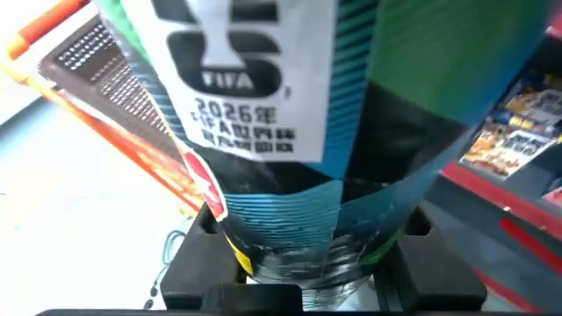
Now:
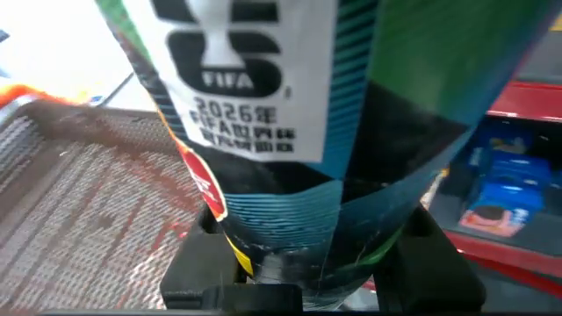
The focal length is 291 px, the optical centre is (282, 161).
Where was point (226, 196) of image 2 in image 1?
on the gripper
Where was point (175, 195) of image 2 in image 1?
hidden
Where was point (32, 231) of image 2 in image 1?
hidden
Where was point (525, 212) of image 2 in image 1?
out of view
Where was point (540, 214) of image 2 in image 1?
out of view
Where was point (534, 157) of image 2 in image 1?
out of view
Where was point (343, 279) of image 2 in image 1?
on the gripper
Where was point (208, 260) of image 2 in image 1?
on the gripper
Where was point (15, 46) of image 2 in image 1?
out of view
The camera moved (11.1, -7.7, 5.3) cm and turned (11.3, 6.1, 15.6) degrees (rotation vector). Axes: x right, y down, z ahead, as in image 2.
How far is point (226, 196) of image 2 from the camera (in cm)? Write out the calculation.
Same point in image 1: it moves with the camera, so can't triangulate
Estimated depth ≈ 5.6 cm
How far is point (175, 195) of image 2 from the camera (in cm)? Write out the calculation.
Same point in image 1: hidden, so can't triangulate
Estimated depth ≈ 46.3 cm
